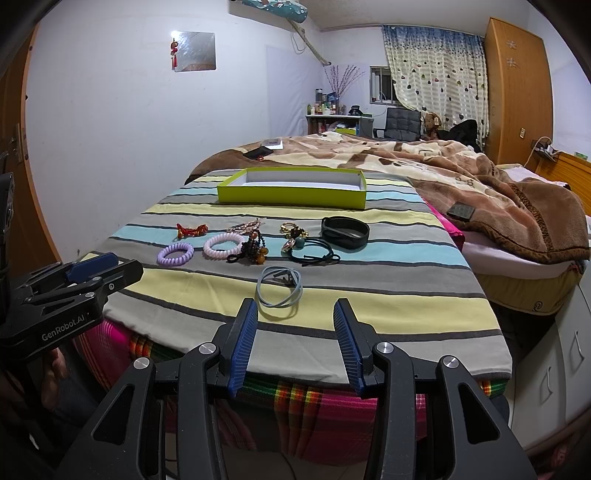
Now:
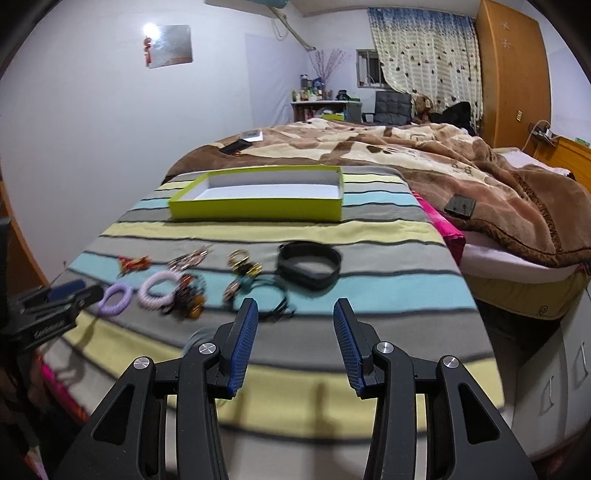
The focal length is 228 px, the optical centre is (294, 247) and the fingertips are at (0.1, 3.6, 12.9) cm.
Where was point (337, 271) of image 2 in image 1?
[367, 237]
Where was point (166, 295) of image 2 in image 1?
[230, 249]
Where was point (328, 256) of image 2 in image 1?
[358, 228]
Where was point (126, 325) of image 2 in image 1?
[193, 270]
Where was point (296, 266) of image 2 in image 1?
[337, 231]
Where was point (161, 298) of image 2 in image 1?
[227, 251]
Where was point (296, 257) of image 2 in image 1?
[334, 228]
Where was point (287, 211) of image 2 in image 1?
[320, 199]
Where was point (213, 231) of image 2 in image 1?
[261, 211]
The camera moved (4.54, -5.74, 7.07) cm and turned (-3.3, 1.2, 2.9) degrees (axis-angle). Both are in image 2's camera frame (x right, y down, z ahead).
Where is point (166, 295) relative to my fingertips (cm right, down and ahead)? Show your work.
In image 1: (230, 249)
Lens distortion: too large to triangulate
Depth by eye ≈ 20.5 cm
Right of the camera ≈ -13.2 cm
Down from the camera ≈ 5.0 cm
Offset = (right, down, depth) - fingertips = (-13.2, 5.0, 20.5) - (0.1, 3.6, 12.9) = (-13.3, 1.4, 7.6) cm
Between the fingers? no
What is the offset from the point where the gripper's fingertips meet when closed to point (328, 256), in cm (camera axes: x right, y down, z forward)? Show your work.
In image 1: (358, 228)
Lens distortion: small
Without the rotation = (358, 228) rotated by (3.3, -1.2, -2.9) degrees = (352, 212)
Disparity in y = 212 - 256 = -44 px
Pixels from centre = 212 - 247 = -35 px
Depth = (focal length · move down - pixels from centre · move ahead) / disparity = (228 · (-5.74) - (-35) · 7.07) / (-44) = (-1308.72 - (-247.45)) / (-44) = -1061.27 / (-44) = 24.1 cm
Right of the camera = (x - centre x) · depth / focal length = (328 - 294) · 24.1 / 228 = 3.6 cm
Down from the camera = (y - centre y) · depth / focal length = (256 - 247) · 24.1 / 228 = 1.0 cm
Offset = (right, down, depth) - fingertips = (3.6, 1.0, 24.1) - (0.1, 3.6, 12.9) = (3.5, -2.6, 11.2) cm
Between the fingers? no
